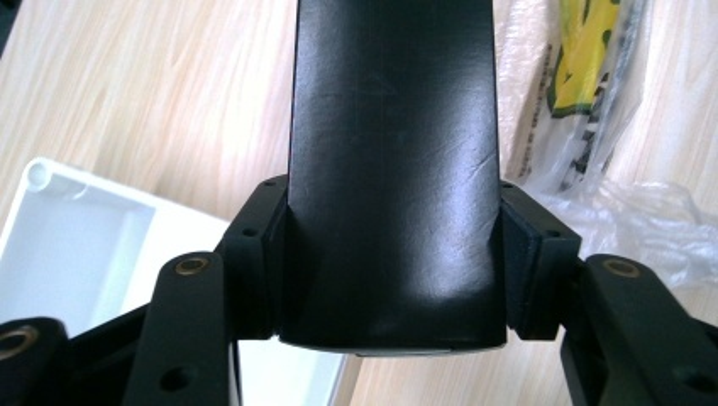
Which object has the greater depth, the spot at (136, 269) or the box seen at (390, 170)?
the spot at (136, 269)
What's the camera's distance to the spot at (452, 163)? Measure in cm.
about 9.5 centimetres
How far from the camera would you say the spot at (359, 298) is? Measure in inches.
about 3.5 inches
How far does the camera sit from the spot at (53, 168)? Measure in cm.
about 21.4 centimetres
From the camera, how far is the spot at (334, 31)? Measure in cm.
about 10.1 centimetres
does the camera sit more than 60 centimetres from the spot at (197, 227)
no
